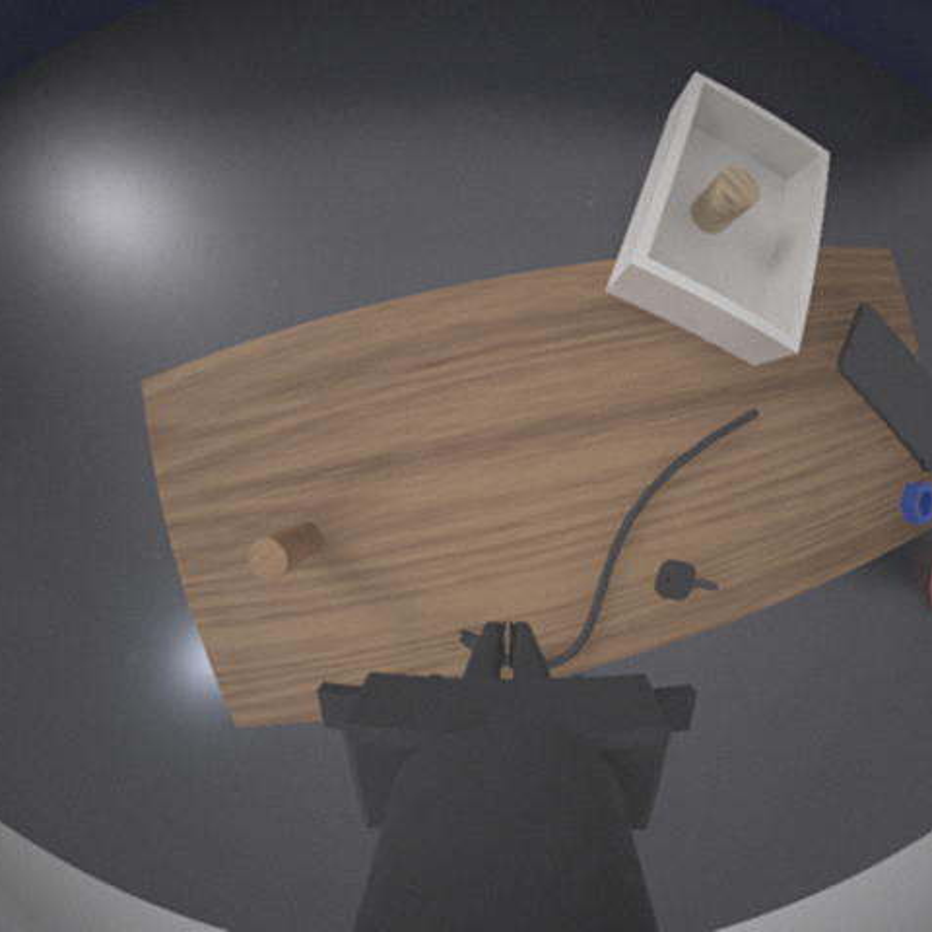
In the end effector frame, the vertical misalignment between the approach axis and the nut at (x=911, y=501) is 12 mm up.
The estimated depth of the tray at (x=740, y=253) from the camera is 280 mm.
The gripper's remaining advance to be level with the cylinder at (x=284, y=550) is 51 mm.
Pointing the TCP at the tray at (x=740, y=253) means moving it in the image up.
